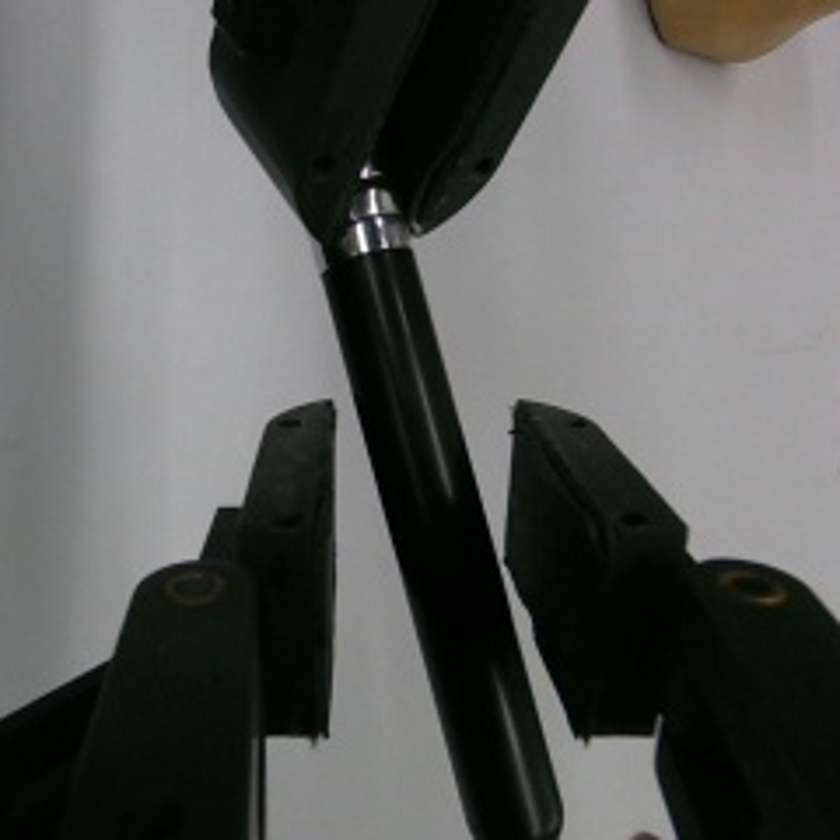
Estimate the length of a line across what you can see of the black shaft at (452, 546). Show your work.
Physical span: about 1.1 cm
Edges: (401, 560), (489, 537)
Span in the image = sqrt((489 - 401)^2 + (560 - 537)^2) = 91 px
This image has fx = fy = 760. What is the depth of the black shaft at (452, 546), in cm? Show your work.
Depth = focal length * physical span / span in the image = 760 * 1.1 / 91 = 9.2 cm
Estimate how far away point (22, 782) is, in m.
0.060
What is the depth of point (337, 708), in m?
0.197
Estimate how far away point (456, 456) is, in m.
0.092
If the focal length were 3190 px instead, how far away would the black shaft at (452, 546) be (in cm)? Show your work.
Depth = focal length * physical span / span in the image = 3190 * 1.1 / 91 = 38.6 cm
